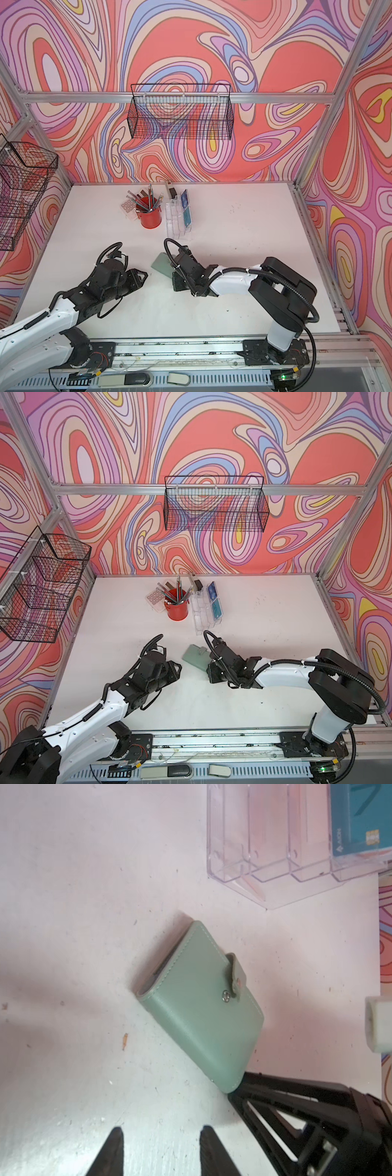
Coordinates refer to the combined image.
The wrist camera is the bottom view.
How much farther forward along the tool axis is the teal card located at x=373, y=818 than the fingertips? ~0.169 m
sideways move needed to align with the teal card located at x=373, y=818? Right: 0.168 m
